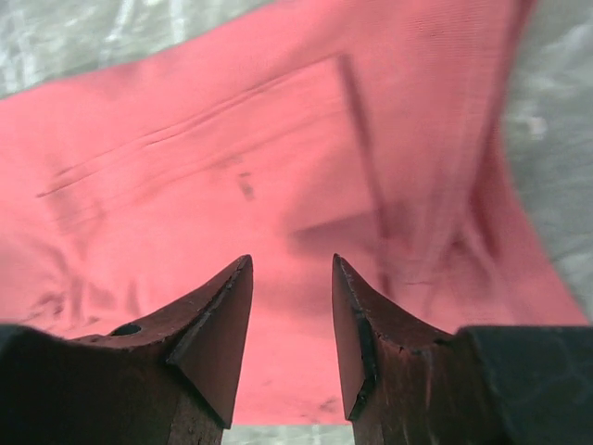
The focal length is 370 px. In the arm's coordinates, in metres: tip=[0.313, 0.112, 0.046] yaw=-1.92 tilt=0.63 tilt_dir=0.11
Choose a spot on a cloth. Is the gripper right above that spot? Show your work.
Cloth: pixel (316, 129)
Spot straight below the gripper: (313, 239)
Error right in the image ≈ 0.001 m
Error up in the image ≈ 0.053 m
Image right, in the arm's axes = (cos(yaw), sin(yaw)) = (cos(-1.92), sin(-1.92)) = (-0.342, -0.940)
Image up, in the arm's axes = (-sin(yaw), cos(yaw)) = (0.940, -0.342)
Move = error right × image right + error up × image up = 0.001 × (-0.342, -0.940) + 0.053 × (0.940, -0.342) = (0.049, -0.019) m
Goal = tip + move = (0.313, 0.112) + (0.049, -0.019) = (0.362, 0.093) m
Distance to move = √(0.049² + (-0.019)²) = 0.053 m
Lined up (within 0.02 m)? 0.053 ≥ 0.02, so no
